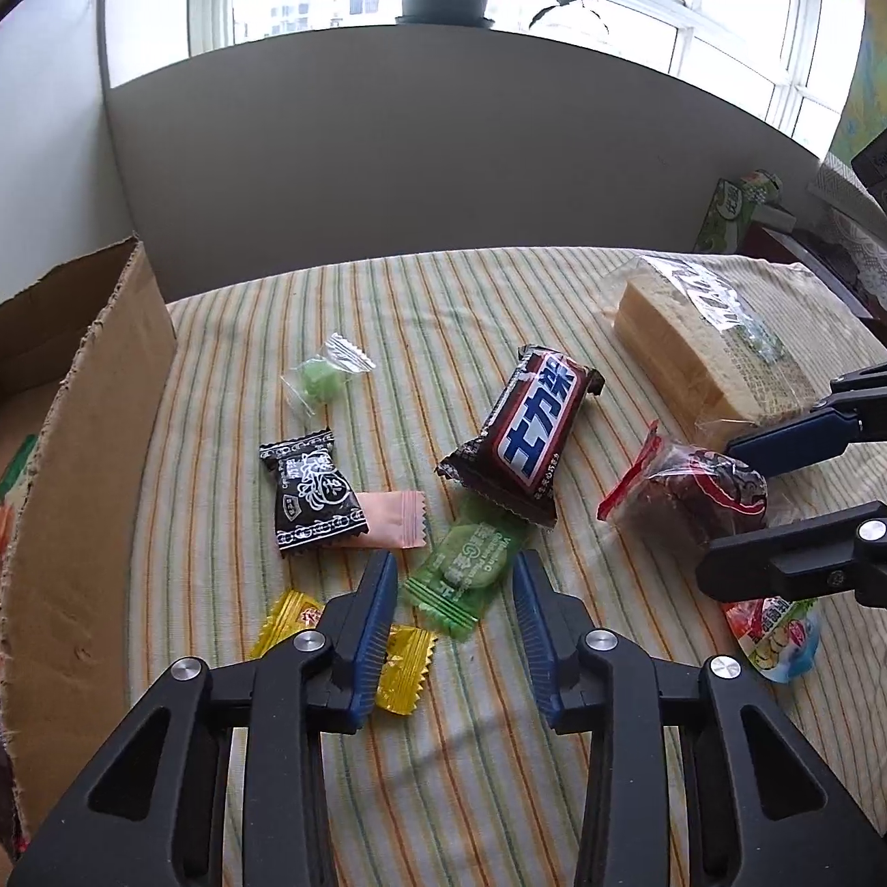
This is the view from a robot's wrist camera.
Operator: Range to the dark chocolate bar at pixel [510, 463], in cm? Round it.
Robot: around 13cm
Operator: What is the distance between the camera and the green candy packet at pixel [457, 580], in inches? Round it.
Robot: around 5in
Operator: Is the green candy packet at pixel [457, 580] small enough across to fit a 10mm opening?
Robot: no
